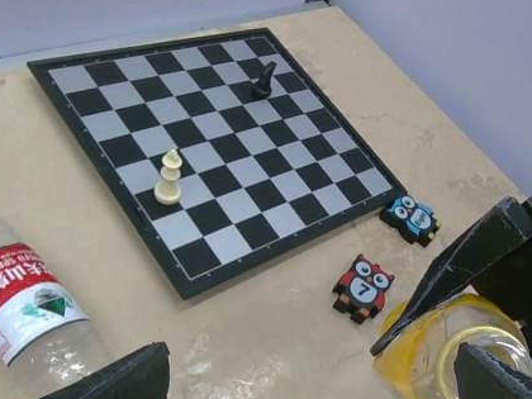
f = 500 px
Which way should the gripper move sideways to bump into the yellow bottle at pixel [416, 364], left or right, from the camera's view?
right
Which image half, right or left, should the arm drop a lid in so it shares a side with the yellow bottle at pixel [416, 364]?
right
